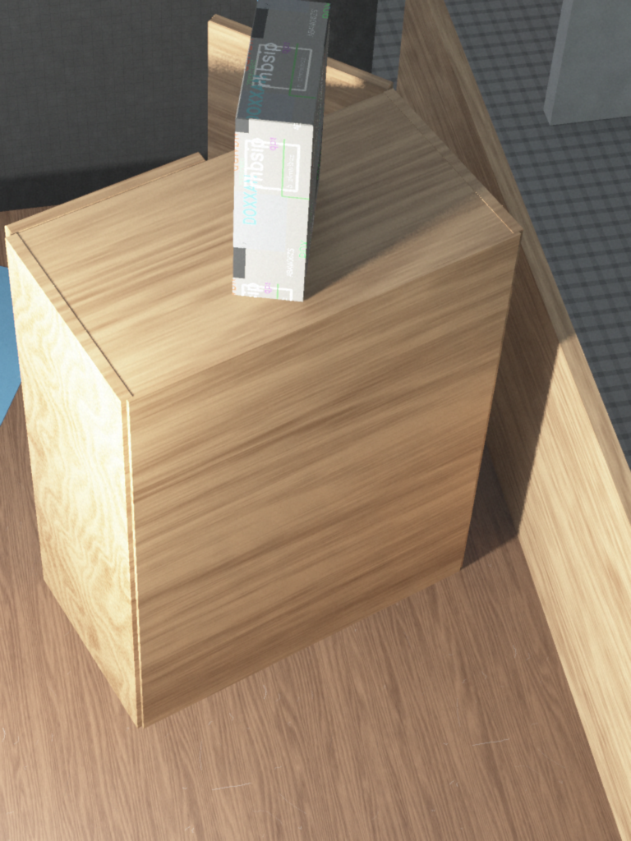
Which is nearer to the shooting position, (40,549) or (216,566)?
(216,566)

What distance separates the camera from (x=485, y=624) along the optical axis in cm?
213.8

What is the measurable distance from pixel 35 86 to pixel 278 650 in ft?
3.082

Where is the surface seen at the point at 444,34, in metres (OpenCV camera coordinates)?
(0.149, -0.448, 2.249)

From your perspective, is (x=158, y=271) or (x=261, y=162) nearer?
(x=261, y=162)

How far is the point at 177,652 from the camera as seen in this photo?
6.435ft

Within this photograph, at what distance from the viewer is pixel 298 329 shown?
1.677 m

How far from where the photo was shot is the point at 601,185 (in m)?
3.638

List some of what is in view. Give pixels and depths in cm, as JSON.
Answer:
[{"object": "box", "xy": [279, 148], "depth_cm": 155.8}]

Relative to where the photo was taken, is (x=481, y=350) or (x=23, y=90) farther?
(x=23, y=90)

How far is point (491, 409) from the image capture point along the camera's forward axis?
7.390ft

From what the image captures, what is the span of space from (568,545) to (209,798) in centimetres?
45.5

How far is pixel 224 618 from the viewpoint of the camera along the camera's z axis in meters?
1.965

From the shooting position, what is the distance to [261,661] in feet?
6.806

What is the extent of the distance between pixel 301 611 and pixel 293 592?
4.5 centimetres

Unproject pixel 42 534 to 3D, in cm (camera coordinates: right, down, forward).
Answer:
(-29.1, 12.1, 206.7)

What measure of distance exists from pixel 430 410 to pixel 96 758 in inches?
20.03

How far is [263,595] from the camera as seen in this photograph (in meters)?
1.975
